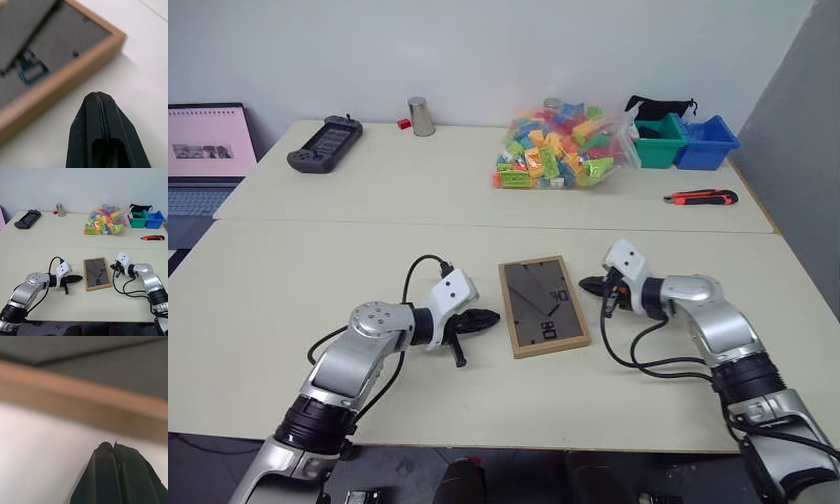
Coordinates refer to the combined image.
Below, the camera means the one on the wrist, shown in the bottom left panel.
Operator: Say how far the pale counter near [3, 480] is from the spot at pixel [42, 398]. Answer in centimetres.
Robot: 4.4 centimetres
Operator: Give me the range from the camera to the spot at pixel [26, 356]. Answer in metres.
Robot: 0.109 metres
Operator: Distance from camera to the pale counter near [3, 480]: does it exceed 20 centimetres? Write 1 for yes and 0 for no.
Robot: 0
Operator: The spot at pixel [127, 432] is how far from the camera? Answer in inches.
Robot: 4.2 inches
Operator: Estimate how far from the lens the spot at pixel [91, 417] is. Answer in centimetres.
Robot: 10.8 centimetres
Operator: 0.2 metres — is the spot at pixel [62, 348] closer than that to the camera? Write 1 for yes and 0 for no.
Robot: 1
